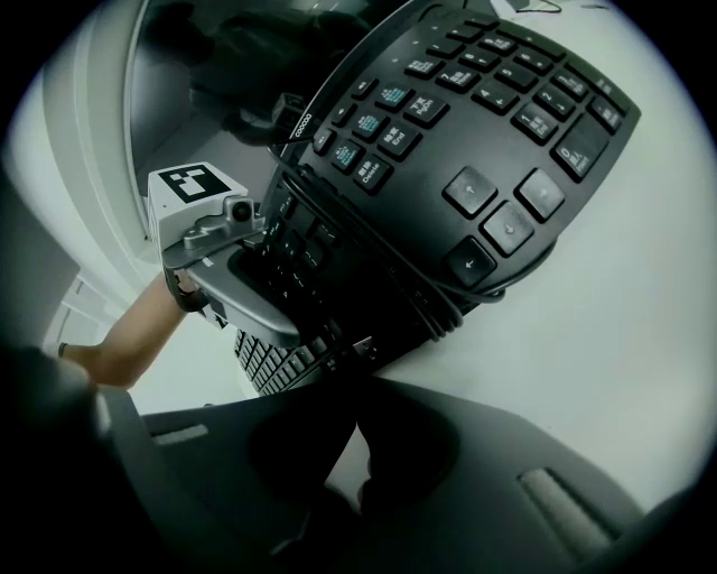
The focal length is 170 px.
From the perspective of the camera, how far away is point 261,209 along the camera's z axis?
353 mm

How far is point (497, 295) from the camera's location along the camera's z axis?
0.213ft

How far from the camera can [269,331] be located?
0.320 feet

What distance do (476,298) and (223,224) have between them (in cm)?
18.0

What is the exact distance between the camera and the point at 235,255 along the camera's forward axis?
0.120 metres

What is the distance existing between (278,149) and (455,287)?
35.8cm

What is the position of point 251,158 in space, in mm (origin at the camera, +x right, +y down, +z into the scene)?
(-202, -247, 240)

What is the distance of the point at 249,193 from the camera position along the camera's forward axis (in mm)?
308

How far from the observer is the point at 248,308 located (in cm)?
9.6

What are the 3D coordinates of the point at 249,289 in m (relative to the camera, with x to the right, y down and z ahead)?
(-0.076, 0.000, 0.106)

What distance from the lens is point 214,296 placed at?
9.3cm

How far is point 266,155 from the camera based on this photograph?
241 millimetres

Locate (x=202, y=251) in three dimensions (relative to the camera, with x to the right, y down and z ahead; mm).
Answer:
(-117, -29, 98)

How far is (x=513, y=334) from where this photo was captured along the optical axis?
55 mm
